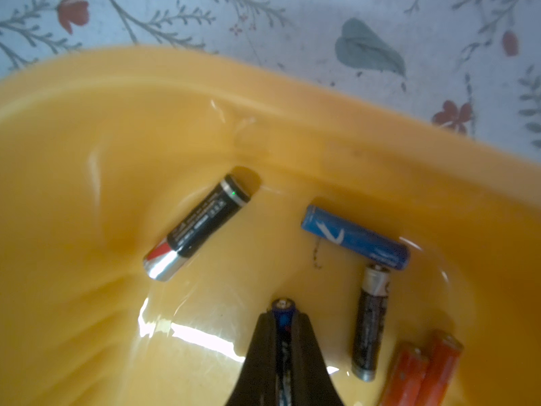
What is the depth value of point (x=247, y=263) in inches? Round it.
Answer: 4 inches
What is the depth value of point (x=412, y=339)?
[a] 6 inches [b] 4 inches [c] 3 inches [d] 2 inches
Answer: b
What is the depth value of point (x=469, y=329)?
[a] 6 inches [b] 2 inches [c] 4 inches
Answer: c
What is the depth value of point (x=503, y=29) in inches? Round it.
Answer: 4 inches
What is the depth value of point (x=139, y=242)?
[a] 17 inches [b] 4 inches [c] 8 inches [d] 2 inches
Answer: b
